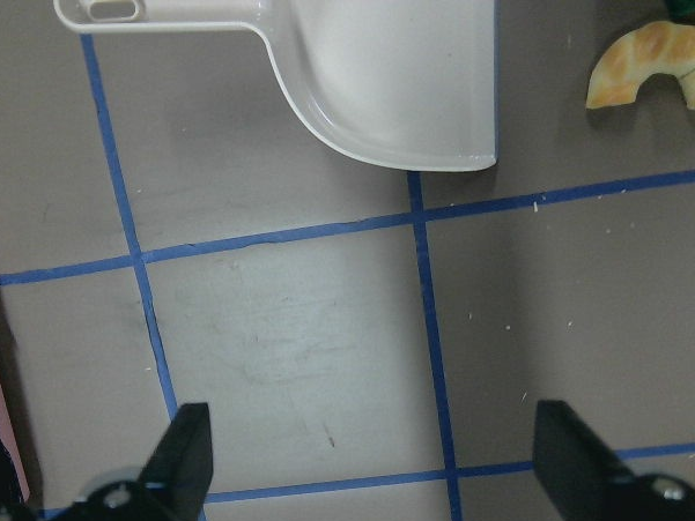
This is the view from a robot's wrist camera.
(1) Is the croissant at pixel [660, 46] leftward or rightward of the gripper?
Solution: From what I can see, right.
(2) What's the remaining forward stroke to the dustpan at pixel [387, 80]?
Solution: Something like 286mm.
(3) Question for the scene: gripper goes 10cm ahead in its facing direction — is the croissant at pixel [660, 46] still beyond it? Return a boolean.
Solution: True
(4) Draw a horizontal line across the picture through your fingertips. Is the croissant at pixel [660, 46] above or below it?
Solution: The croissant at pixel [660, 46] appears above the fingertips in the picture.
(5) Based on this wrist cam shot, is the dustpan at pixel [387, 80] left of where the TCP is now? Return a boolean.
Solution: False
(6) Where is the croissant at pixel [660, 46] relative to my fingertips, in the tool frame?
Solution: You'd move 208mm right, 149mm up and 253mm forward.
